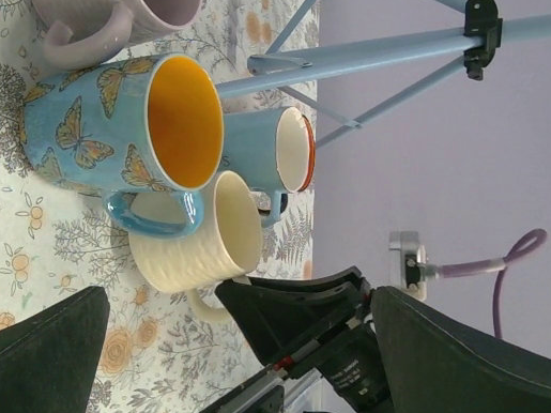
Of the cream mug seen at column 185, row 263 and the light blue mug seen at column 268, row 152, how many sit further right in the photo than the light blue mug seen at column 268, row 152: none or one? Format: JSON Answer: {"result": "none"}
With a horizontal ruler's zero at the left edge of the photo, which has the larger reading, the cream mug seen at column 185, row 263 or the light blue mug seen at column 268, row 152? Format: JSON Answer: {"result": "the light blue mug"}
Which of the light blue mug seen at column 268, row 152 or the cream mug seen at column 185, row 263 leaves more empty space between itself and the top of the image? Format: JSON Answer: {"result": "the cream mug"}
